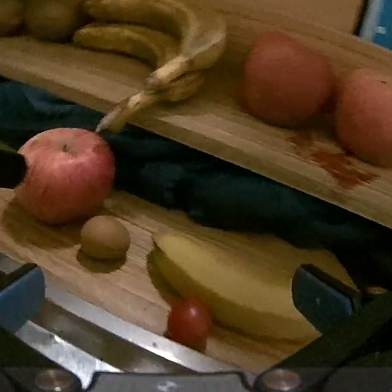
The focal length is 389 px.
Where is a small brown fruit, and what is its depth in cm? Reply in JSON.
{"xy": [104, 238], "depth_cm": 21.9}
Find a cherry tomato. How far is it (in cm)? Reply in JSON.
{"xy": [189, 321], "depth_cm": 18.0}
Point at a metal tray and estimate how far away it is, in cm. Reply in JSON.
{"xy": [70, 334], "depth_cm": 17.6}
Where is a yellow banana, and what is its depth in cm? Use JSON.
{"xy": [231, 294], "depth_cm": 18.8}
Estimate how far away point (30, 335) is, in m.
0.172
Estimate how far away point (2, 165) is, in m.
0.176
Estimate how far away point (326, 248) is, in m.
0.257
